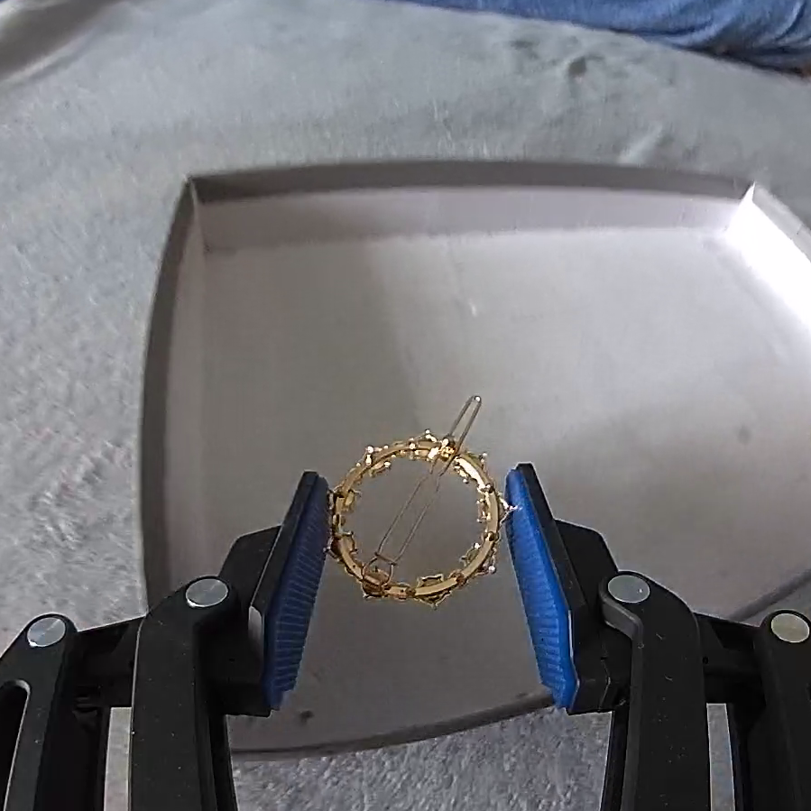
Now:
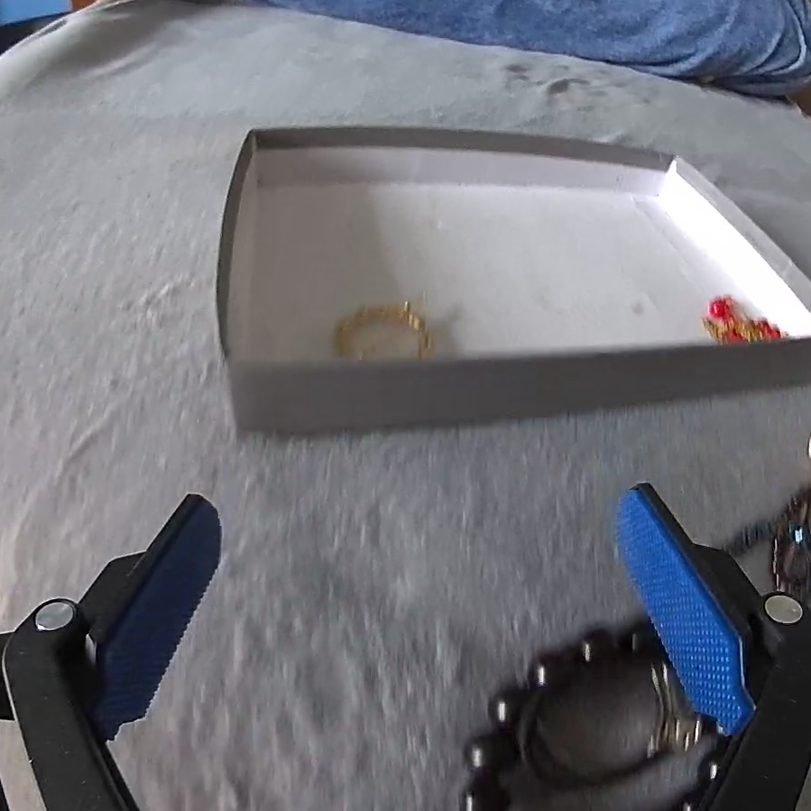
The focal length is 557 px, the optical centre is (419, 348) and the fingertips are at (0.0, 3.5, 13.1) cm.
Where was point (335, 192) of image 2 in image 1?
[319, 256]
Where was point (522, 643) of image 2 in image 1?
out of view
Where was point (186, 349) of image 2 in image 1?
[124, 589]
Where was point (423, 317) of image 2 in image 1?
[475, 459]
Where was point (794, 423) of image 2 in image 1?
out of view
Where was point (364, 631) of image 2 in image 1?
out of view
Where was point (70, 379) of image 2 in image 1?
out of view
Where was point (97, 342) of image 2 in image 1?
[1, 569]
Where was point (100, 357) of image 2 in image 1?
[9, 599]
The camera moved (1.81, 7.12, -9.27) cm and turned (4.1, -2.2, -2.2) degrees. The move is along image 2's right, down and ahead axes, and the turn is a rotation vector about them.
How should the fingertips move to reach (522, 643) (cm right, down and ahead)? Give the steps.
Match in image 1: out of view, so can't triangulate
Depth by eye ≈ 14.9 cm
Right of the camera ≈ 3.1 cm
Down from the camera ≈ 8.9 cm
Offset = (right, down, depth) - fingertips = (3.1, 8.9, 14.9) - (0.0, 3.5, 13.1) = (3.1, 5.4, 1.8) cm
If I closed now, would that point be between the fingertips? no
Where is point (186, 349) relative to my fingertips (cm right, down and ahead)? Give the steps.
Match in image 1: (124, 589)
Lens distortion: too large to triangulate
Depth by eye ≈ 21.6 cm
Right of the camera ≈ -9.7 cm
Down from the camera ≈ 0.1 cm
Offset = (right, down, depth) - fingertips = (-9.7, 0.1, 21.6) - (0.0, 3.5, 13.1) = (-9.7, -3.4, 8.5) cm
If I closed now, would that point be between the fingertips? no
